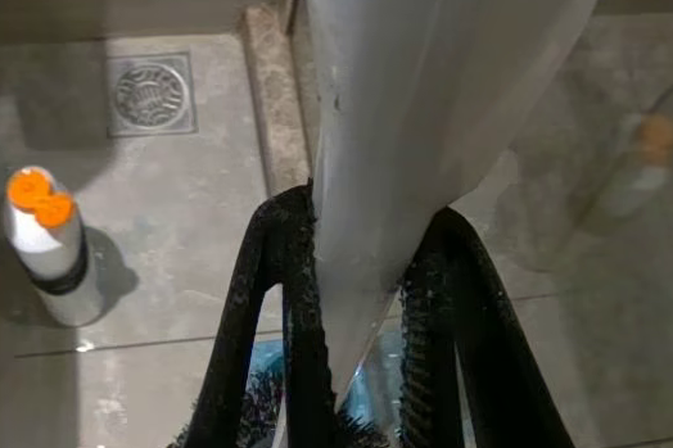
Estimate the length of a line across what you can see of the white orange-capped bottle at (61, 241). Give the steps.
True span ≈ 5.7 cm
Opposite edges: (22, 263), (85, 228)
Span in the image = √((85 - 22)² + (263 - 228)²) = 72 px
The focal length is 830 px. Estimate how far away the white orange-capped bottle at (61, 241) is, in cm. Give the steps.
Depth = focal length · true span / span in the image = 830 · 5.7 / 72 = 65.7 cm
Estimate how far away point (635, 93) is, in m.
1.003
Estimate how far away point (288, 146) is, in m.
0.904
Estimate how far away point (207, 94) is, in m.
0.969
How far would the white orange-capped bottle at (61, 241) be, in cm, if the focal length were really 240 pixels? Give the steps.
Depth = focal length · true span / span in the image = 240 · 5.7 / 72 = 19.0 cm
